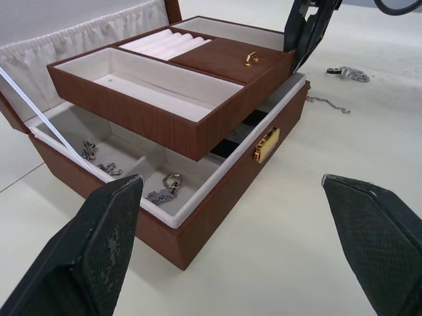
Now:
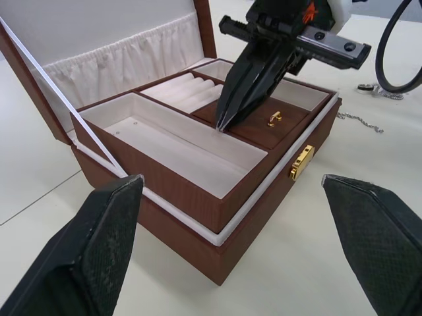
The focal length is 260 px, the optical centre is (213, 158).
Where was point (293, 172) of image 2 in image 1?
[256, 153]
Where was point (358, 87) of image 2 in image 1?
[327, 71]
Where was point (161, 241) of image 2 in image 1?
hidden
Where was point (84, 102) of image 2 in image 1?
[42, 88]
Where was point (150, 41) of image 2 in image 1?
[113, 25]
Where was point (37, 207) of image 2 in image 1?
out of view
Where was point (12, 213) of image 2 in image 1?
out of view
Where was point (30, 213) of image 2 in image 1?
out of view
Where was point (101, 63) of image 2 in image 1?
[59, 48]
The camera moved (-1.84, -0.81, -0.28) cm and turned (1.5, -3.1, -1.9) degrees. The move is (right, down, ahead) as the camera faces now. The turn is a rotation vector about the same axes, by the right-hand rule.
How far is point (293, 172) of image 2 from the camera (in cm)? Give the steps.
In image 1: (256, 153)
Lens distortion: small
With the camera's turn undone = (256, 153) rotated by (-1.5, 3.1, 1.9) degrees = (271, 161)
Parallax in x = 271 - 293 = -22 px
Pixels from centre = 271 - 213 = 58 px
Depth = (focal length × move right - pixels from centre × move ahead) / parallax = (260 × (-1.84) - 58 × (-0.28)) / (-22) = (-478.4 - (-16.24)) / (-22) = -462.16 / (-22) = 21.0 cm
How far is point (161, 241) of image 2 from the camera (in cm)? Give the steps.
In image 1: hidden, so can't triangulate
Estimated depth ≈ 21.4 cm
